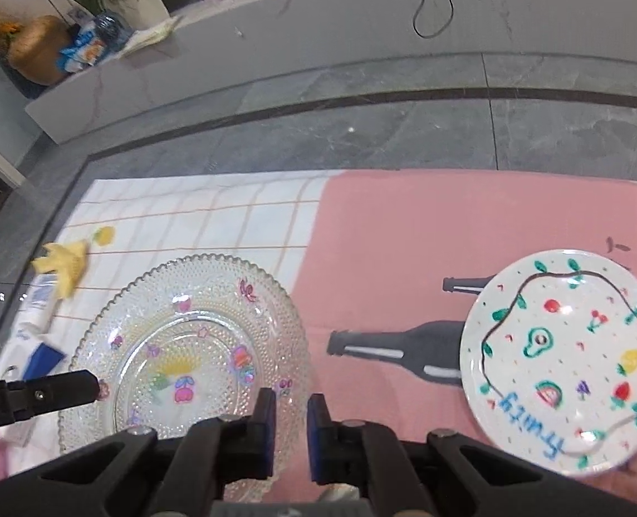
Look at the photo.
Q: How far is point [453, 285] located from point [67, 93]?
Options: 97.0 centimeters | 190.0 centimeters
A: 190.0 centimeters
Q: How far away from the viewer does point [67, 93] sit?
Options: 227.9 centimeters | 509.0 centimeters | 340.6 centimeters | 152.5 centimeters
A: 152.5 centimeters
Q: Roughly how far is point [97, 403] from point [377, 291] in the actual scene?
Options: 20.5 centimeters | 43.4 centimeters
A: 20.5 centimeters
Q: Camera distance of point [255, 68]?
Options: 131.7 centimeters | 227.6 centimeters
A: 131.7 centimeters
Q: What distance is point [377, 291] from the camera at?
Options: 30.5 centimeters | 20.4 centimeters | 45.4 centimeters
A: 30.5 centimeters
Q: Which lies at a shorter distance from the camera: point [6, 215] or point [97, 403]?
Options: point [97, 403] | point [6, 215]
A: point [97, 403]
